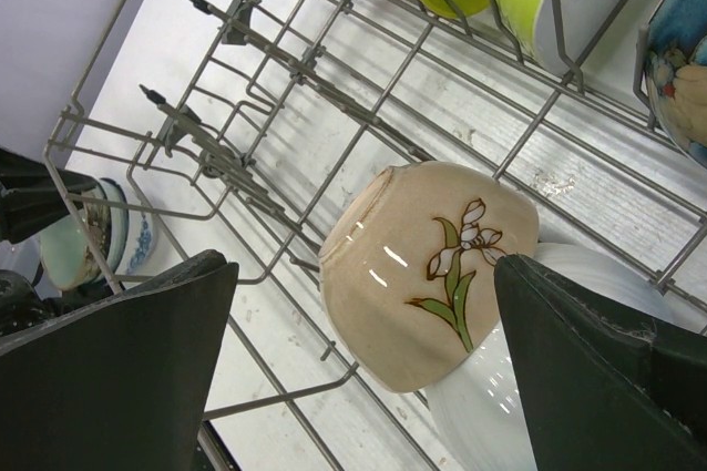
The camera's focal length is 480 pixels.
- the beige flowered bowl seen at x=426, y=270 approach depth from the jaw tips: 19 mm
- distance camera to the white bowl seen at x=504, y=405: 181 mm
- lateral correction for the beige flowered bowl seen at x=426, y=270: Right
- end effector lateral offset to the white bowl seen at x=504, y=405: 53 mm to the right
